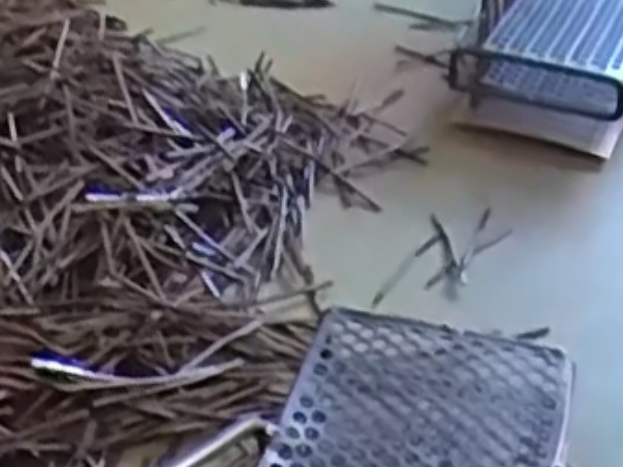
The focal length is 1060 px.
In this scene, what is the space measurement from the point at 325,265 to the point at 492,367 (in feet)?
0.808

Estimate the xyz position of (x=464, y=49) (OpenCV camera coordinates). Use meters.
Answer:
(0.138, -0.167, 0.945)

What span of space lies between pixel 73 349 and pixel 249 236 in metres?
0.189

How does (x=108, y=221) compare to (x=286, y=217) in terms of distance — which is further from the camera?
(x=286, y=217)

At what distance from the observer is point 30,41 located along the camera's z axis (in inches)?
33.75

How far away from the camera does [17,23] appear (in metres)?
0.889

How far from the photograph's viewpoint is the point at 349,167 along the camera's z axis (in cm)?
90.6

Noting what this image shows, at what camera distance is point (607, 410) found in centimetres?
69.9

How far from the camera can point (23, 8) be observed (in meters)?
0.918

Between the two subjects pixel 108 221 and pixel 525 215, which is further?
pixel 525 215

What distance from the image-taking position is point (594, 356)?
0.739 m

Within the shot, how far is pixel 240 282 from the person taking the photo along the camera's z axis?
77.4 cm

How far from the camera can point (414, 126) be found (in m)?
0.943

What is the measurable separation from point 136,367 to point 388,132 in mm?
361

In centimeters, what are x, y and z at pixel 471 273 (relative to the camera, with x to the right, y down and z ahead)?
(11.9, 2.9, 78.7)

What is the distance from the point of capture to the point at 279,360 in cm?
70.9

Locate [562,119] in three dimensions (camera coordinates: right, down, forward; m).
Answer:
(0.216, -0.098, 0.900)

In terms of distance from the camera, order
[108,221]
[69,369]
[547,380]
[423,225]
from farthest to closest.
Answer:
[423,225] > [108,221] > [69,369] > [547,380]

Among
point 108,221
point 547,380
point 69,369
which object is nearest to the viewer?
point 547,380

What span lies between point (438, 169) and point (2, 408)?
16.48 inches

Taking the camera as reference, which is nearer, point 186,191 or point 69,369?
point 69,369

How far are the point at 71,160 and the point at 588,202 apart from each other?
1.369ft

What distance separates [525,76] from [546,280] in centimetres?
20.3
